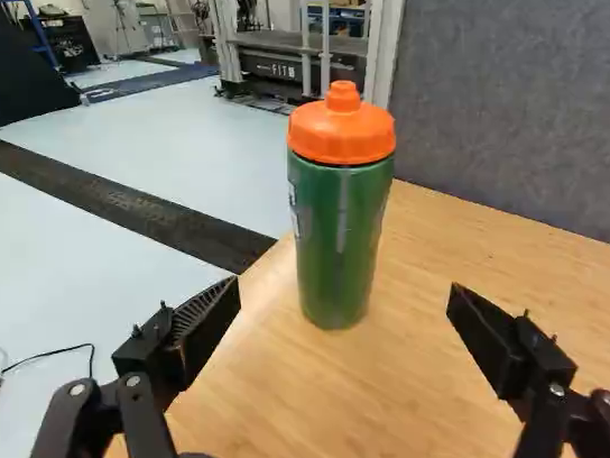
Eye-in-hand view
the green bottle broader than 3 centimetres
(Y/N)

Y

